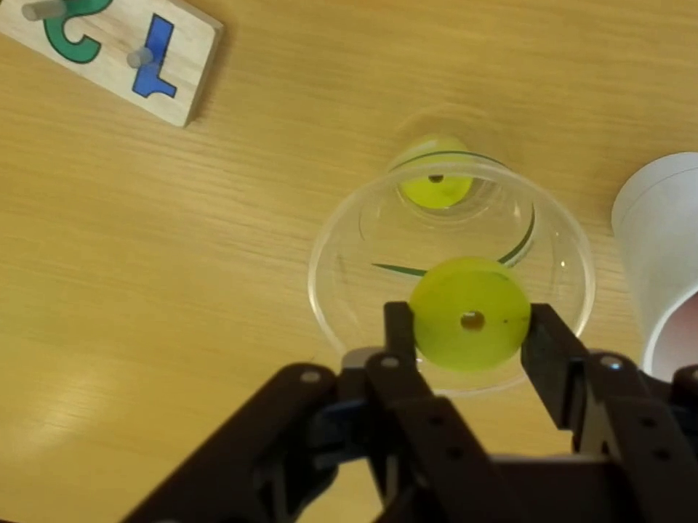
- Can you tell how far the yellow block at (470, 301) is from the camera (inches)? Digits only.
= 6.2
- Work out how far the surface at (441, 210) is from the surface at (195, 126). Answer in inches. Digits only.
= 5.3
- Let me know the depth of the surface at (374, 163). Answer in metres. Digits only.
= 0.273
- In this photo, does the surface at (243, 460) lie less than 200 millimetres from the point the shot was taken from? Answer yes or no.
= Yes.
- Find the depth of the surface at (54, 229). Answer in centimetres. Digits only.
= 33.3
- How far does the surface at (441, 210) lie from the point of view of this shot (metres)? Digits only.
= 0.281
